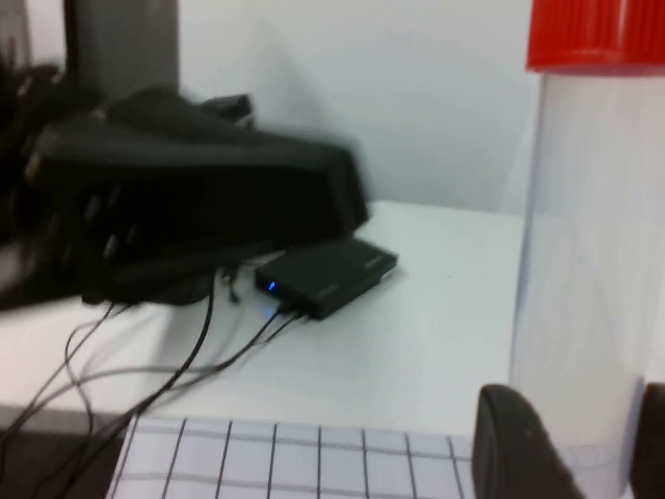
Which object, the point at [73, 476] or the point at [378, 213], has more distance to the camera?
point at [378, 213]
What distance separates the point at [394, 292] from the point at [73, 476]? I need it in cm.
45.2
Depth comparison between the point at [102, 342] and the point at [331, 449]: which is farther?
point at [102, 342]
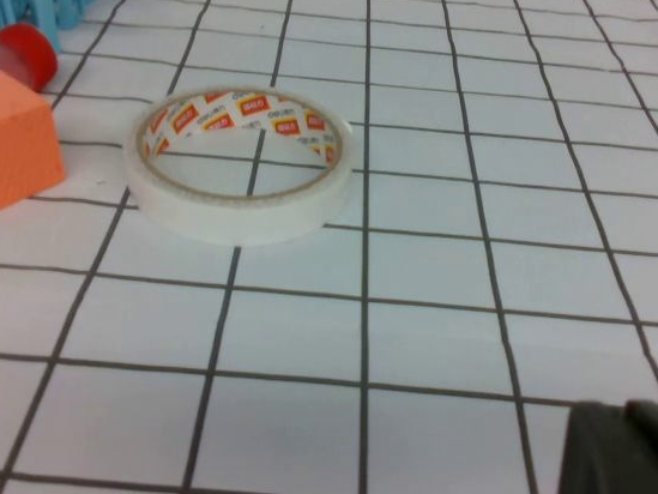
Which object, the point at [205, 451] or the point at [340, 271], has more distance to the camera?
point at [340, 271]
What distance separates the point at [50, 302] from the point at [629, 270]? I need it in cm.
24.6
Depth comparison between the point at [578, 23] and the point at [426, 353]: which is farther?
point at [578, 23]
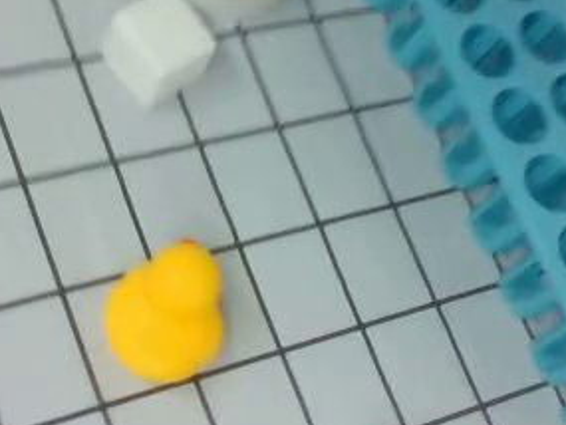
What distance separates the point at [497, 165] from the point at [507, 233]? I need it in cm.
3.8
